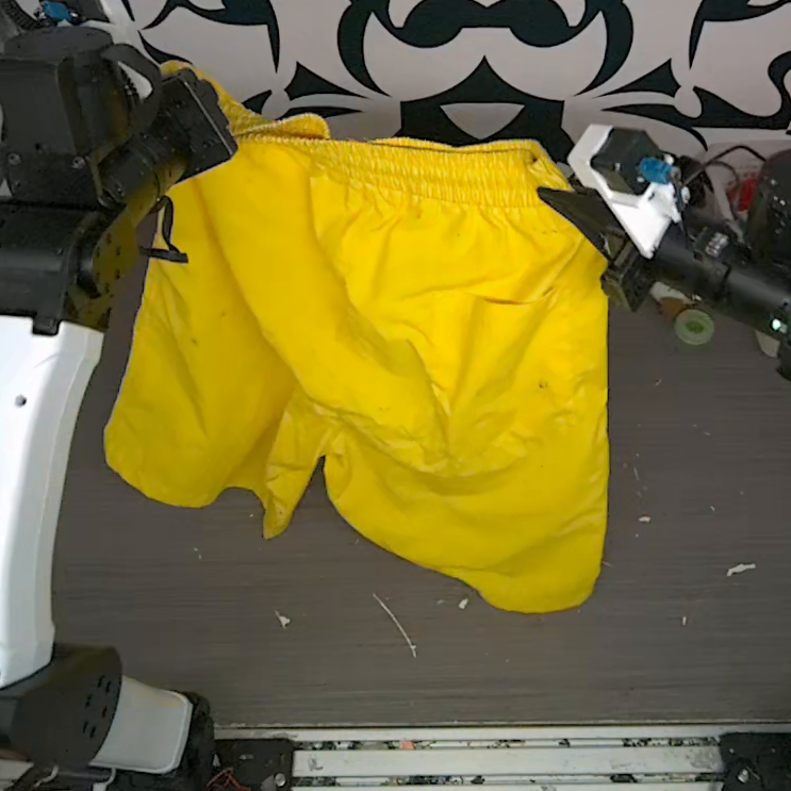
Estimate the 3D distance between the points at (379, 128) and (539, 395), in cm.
59.4
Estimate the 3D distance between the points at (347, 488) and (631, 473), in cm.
35.6
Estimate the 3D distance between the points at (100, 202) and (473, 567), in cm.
56.5
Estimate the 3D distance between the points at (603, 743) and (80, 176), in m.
0.702
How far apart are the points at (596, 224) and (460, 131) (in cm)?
62.3
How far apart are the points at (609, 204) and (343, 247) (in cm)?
25.5
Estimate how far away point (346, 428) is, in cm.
76.4
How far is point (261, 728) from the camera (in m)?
0.785
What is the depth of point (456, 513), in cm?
82.4
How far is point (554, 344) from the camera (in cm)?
67.6
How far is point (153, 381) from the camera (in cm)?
81.0
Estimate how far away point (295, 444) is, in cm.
80.9
